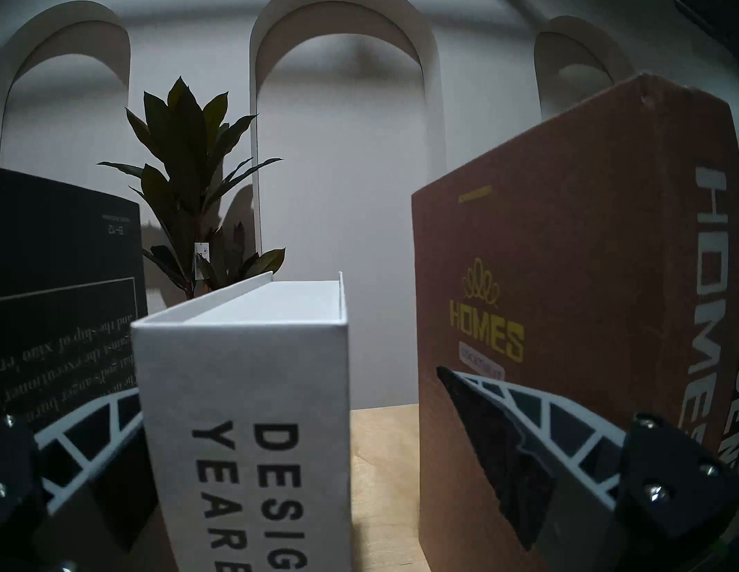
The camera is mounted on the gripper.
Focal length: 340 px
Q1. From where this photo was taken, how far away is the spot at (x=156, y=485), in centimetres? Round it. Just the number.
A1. 7

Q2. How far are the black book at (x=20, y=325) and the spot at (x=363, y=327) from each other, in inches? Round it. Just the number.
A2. 59

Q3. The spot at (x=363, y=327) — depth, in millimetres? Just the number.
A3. 1578

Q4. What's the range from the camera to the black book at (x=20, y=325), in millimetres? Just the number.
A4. 91

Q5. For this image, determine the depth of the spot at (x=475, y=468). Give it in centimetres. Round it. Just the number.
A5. 15

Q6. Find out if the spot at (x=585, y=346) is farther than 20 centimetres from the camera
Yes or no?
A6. No

